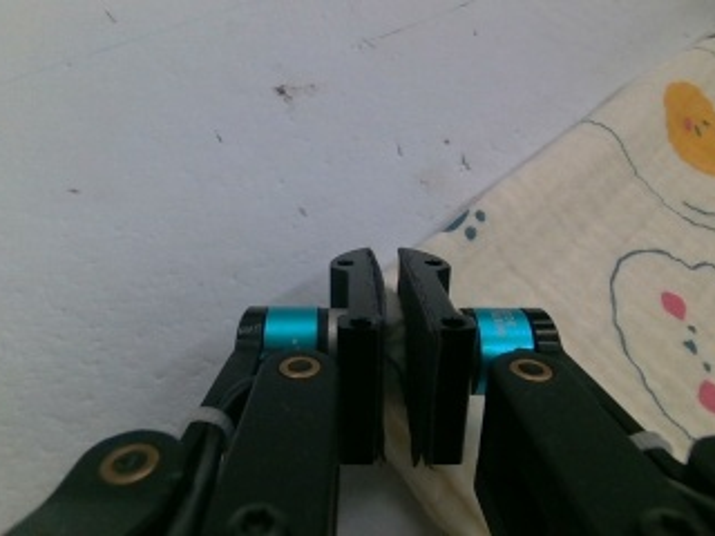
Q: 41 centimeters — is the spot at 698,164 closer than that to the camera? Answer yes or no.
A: Yes
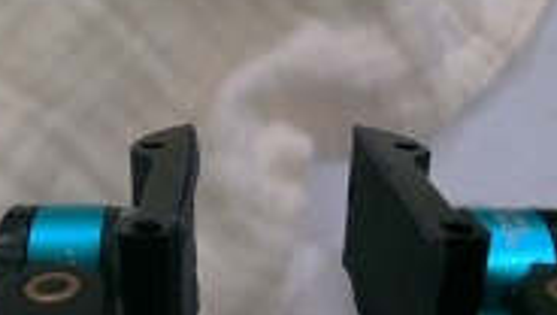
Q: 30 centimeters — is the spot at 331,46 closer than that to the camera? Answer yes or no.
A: Yes
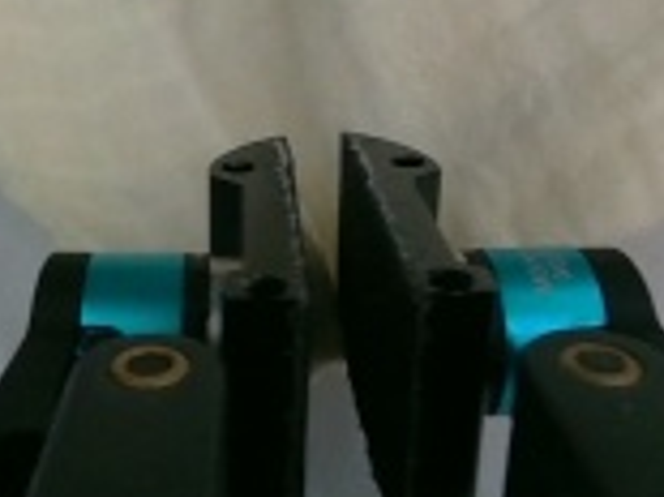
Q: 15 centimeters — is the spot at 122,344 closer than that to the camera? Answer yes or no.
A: Yes
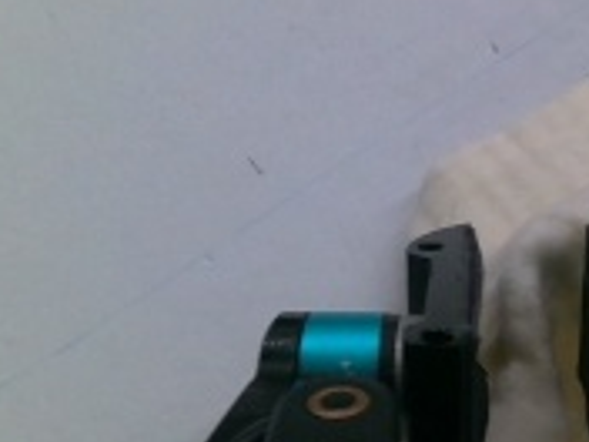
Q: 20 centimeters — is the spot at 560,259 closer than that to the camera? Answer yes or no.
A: Yes
